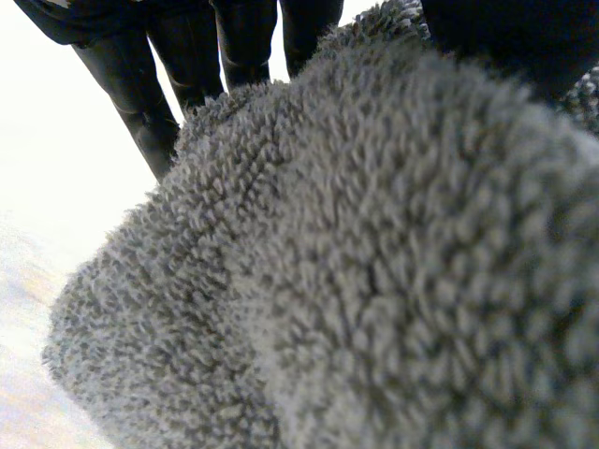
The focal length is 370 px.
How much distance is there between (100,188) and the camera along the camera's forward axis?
53.9cm

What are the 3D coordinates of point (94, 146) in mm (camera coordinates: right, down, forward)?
(-308, -122, 547)

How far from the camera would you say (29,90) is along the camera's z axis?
1.725ft

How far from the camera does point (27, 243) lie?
19.28 inches

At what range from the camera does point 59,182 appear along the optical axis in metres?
0.519

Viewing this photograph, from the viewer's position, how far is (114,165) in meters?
0.553

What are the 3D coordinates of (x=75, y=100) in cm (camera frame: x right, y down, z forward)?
(-33.8, -19.1, 54.7)

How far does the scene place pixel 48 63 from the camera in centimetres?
54.2

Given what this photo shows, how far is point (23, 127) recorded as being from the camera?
0.513 metres

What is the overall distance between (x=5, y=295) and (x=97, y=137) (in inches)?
9.79

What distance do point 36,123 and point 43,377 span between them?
0.350 metres

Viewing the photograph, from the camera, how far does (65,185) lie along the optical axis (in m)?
0.521

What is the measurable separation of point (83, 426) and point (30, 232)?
10.51 inches

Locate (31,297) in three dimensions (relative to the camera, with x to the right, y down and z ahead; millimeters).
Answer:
(-355, 93, 480)

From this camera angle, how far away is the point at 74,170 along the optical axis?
529 mm

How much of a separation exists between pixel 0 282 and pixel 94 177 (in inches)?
7.13
